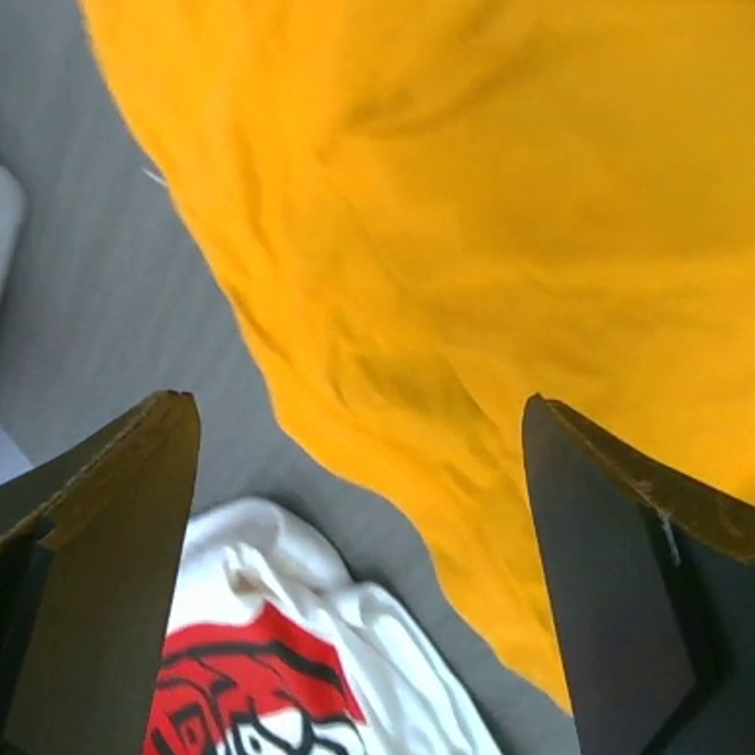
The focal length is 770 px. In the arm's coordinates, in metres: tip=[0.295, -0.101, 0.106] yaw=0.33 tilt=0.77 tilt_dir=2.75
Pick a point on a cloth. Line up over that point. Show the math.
Cloth: at (603, 124)
Where the gripper would land: (548, 279)
Error right in the image ≈ 0.012 m
Error up in the image ≈ 0.044 m
Image right, in the arm's axes = (cos(yaw), sin(yaw)) = (cos(0.33), sin(0.33)) = (0.946, 0.324)
Image up, in the arm's axes = (-sin(yaw), cos(yaw)) = (-0.324, 0.946)
Move = error right × image right + error up × image up = 0.012 × (0.946, 0.324) + 0.044 × (-0.324, 0.946) = (-0.003, 0.046) m
New position = tip + move = (0.295, -0.101) + (-0.003, 0.046) = (0.292, -0.055) m
Distance to move = √((-0.003)² + 0.046²) = 0.046 m
Already lined up (within 0.02 m)? 0.046 ≥ 0.02, so no
